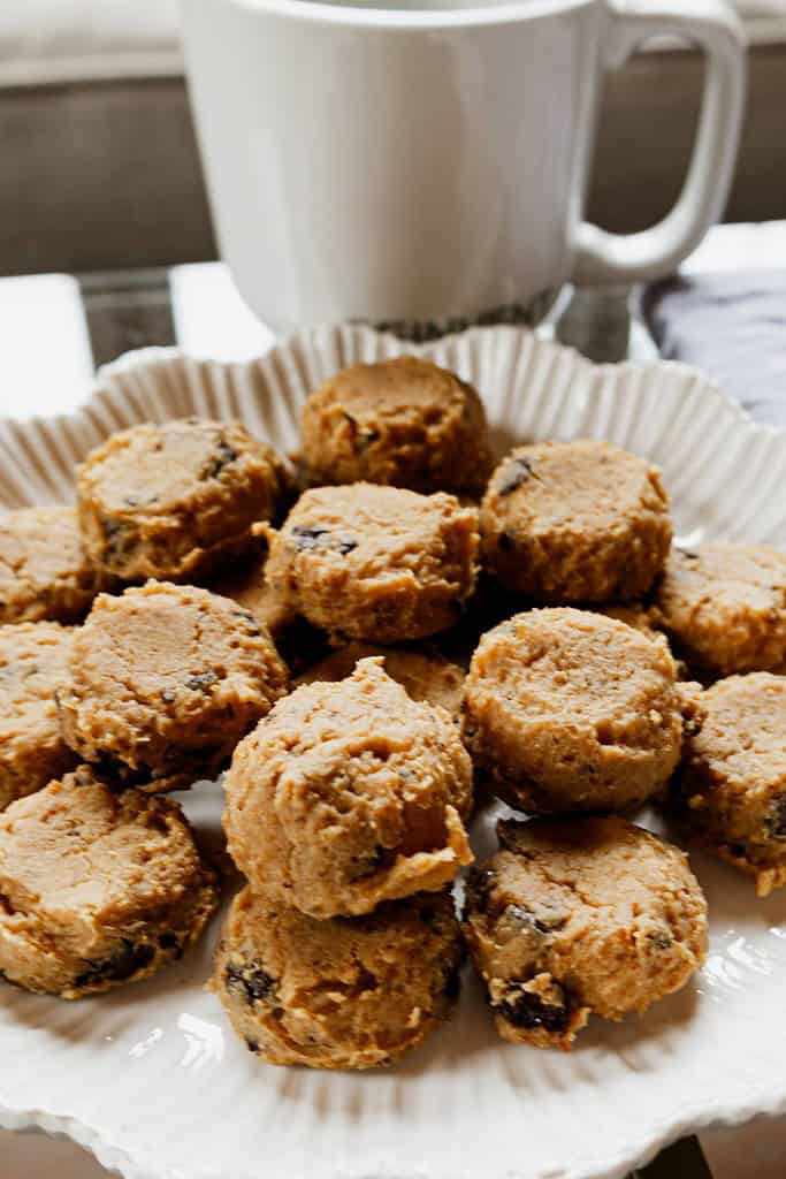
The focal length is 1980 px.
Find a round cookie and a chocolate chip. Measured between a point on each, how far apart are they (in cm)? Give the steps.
Round cookie: pixel (349, 796), depth ≈ 30.7 cm
Chocolate chip: pixel (116, 966), depth ≈ 32.2 cm
Difference across the image ≈ 4.8 cm
Depth difference = 32.2 - 30.7 = 1.5 cm
Total distance = √(difference across the image² + depth difference²) = √(4.8² + 1.5²) = 5.0 cm
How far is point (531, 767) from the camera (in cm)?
33.2
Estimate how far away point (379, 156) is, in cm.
43.4
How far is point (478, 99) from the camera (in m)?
0.426
